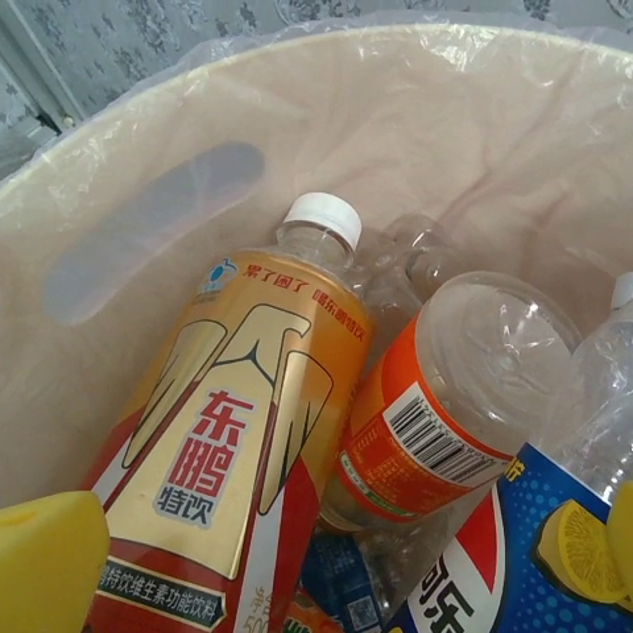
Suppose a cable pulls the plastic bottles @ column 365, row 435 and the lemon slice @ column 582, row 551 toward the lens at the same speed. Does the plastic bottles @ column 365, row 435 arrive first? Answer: No
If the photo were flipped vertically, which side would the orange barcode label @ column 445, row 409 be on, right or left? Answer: Right
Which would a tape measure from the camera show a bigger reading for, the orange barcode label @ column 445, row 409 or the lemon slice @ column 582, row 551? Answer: The orange barcode label
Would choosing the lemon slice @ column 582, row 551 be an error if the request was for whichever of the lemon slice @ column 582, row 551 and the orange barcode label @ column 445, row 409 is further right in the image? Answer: No
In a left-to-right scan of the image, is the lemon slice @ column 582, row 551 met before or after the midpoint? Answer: After
